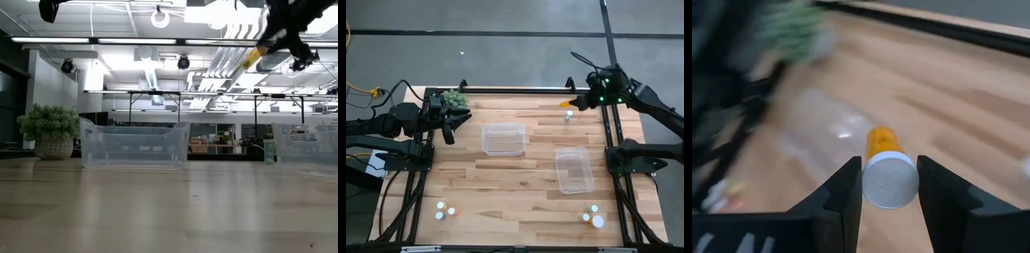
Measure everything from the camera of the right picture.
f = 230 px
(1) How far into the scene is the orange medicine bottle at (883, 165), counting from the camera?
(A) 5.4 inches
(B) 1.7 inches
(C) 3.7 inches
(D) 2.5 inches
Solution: C
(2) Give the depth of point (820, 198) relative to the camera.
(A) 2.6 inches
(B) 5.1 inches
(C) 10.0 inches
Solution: A
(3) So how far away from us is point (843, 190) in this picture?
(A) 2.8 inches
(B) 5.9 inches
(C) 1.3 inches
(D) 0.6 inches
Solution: A
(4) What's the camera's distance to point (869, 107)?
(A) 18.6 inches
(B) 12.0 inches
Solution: A
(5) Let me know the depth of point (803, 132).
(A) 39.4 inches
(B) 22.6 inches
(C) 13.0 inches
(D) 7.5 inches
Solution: B
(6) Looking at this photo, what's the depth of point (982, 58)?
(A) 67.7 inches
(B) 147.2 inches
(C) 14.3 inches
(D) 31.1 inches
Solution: C
